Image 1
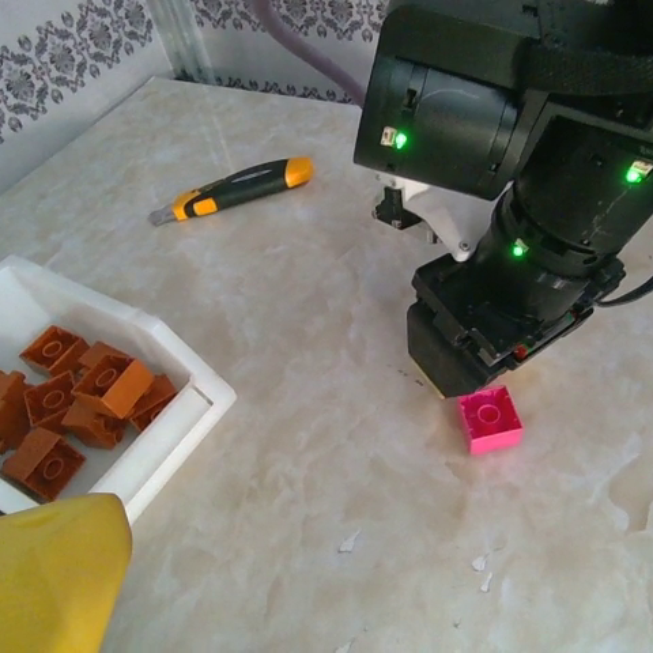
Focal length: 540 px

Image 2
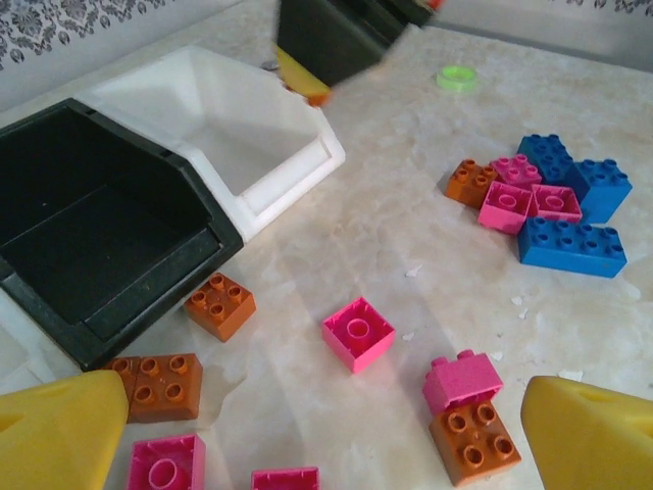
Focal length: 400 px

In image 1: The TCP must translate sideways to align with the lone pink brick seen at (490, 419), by 5.9 centimeters right.
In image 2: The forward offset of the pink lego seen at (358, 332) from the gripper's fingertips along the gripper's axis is 12.8 centimeters.
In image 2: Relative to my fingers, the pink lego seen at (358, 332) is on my right.
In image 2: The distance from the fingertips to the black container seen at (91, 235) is 29.0 centimeters.
